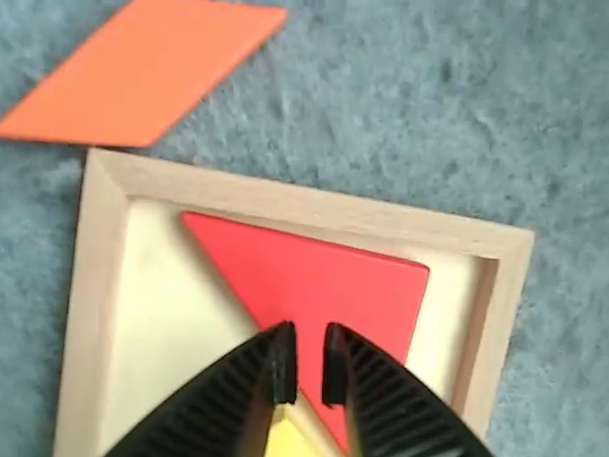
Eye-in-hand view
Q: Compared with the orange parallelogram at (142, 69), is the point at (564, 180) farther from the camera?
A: yes
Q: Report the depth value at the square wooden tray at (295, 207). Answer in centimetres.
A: 13.9 centimetres
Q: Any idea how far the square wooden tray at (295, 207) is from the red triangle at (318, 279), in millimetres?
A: 21 millimetres
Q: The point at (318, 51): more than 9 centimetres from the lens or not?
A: yes
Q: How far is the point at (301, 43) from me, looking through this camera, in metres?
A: 0.135 metres
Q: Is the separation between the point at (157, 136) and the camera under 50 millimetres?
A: no
